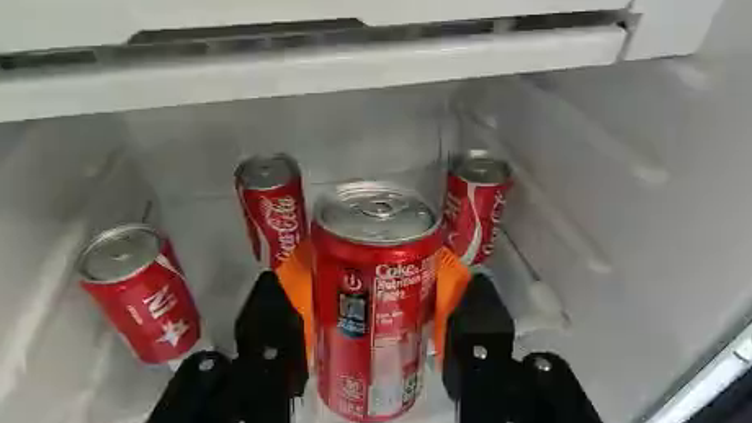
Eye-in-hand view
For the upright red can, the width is two inches.
